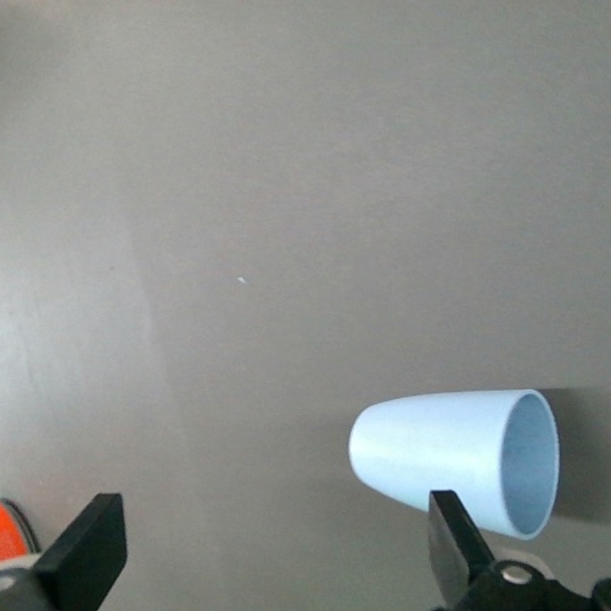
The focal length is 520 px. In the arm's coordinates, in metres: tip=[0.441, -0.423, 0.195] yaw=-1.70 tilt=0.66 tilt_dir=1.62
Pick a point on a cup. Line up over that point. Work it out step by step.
Cup: at (485, 446)
Where the gripper would land: (474, 388)
Offset right in the image: about 0.021 m
Offset up in the image: about -0.015 m
Image right, in the arm's axes = (cos(yaw), sin(yaw)) = (cos(-1.70), sin(-1.70)) = (-0.129, -0.992)
Image up, in the arm's axes = (-sin(yaw), cos(yaw)) = (0.992, -0.129)
Move = offset right * image right + offset up * image up = 0.021 * (-0.129, -0.992) + (-0.015) * (0.992, -0.129) = (-0.018, -0.019) m
New position = tip + move = (0.441, -0.423) + (-0.018, -0.019) = (0.423, -0.442) m
Distance to move = sqrt((-0.018)^2 + (-0.019)^2) = 0.026 m
Lined up to begin with (within 0.02 m)? 0.026 >= 0.02, so no
